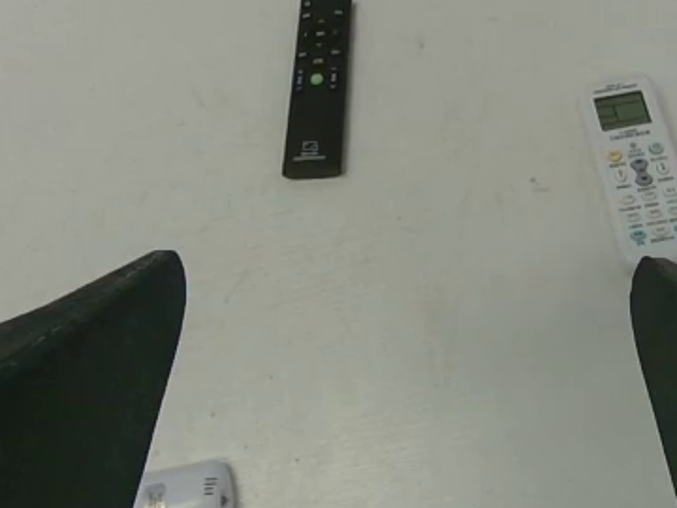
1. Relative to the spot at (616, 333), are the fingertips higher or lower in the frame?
Higher.
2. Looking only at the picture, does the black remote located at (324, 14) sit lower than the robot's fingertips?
No.
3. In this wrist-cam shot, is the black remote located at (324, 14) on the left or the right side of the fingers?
Left.
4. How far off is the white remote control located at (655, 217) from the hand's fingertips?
307 mm.
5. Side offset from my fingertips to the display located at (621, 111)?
Right 128 mm.
